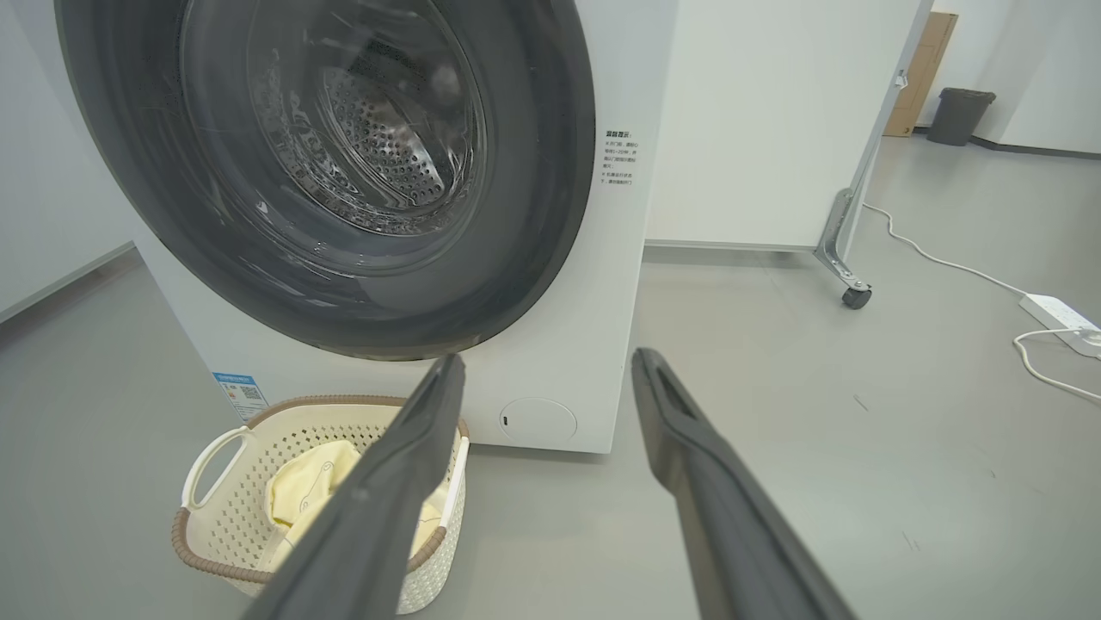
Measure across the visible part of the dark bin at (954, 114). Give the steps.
Physical size: about 25.5 cm
Edges: (937, 109), (979, 122)
Apparent size = sqrt((979 - 937)^2 + (122 - 109)^2) = 44 px
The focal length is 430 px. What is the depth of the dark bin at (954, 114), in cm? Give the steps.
Distance from the camera = focal length * physical size / apparent size = 430 * 25.5 / 44 = 249.2 cm
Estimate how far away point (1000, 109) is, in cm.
245.3
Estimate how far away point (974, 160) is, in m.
2.18
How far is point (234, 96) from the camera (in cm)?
40.8
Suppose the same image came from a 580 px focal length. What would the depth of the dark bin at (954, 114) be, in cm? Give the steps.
Distance from the camera = focal length * physical size / apparent size = 580 * 25.5 / 44 = 336.1 cm
